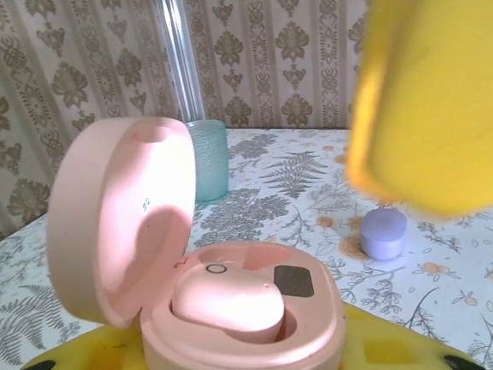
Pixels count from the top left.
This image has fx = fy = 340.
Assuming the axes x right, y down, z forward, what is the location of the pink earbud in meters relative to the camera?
-0.002, 0.017, 0.058
